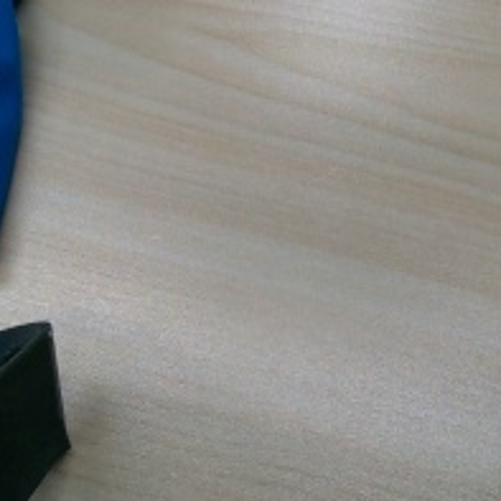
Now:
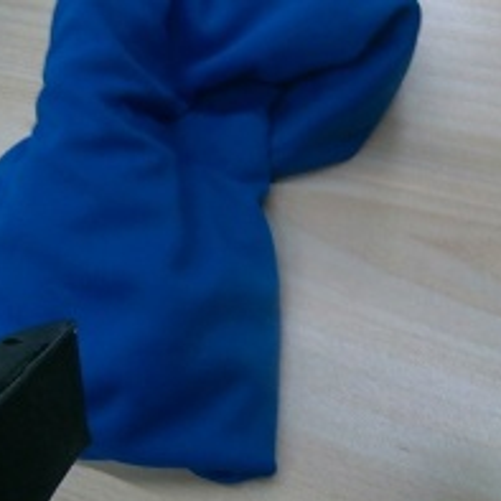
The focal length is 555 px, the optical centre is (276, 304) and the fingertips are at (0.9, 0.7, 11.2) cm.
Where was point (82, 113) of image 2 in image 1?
out of view
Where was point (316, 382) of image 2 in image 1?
[69, 176]
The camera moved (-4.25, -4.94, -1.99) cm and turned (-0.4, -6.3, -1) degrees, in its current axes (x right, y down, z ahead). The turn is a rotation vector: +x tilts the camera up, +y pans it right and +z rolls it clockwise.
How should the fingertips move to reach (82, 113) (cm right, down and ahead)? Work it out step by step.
Same point in image 1: out of view, so can't triangulate
Depth ≈ 12.5 cm
Right of the camera = (x − centre x) × depth ÷ focal length = (82 − 276) × 12.5 ÷ 555 = -4.4 cm
Down from the camera = (y − centre y) × depth ÷ focal length = (113 − 304) × 12.5 ÷ 555 = -4.3 cm
From the fingertips = (right, down, depth) − fingertips = (-4.4, -4.3, 12.5) − (0.9, 0.7, 11.2) = (-5.3, -5.0, 1.3) cm
Between the fingers? no
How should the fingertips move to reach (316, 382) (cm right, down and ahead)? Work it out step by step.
Same point in image 1: (69, 176)
Lens distortion: small
Without the rotation = (69, 176) rotated by (0.4, 6.3, 1) degrees = (138, 173)
Disparity in y = 173 − 382 = -209 px
Pixels from centre = 173 − 304 = -131 px
Depth = (focal length × move down − pixels from centre × move ahead) ÷ disparity = (555 × (-4.94) − (-131) × (-1.99)) ÷ (-209) = (-2741.7 − 260.69) ÷ (-209) = -3002.39 ÷ (-209) = 14.4 cm
Right of the camera = (x − centre x) × depth ÷ focal length = (316 − 276) × 14.4 ÷ 555 = 1.0 cm
Down from the camera = (y − centre y) × depth ÷ focal length = (382 − 304) × 14.4 ÷ 555 = 2.0 cm
From the fingertips = (right, down, depth) − fingertips = (1.0, 2.0, 14.4) − (0.9, 0.7, 11.2) = (0.1, 1.3, 3.2) cm
Between the fingers? no
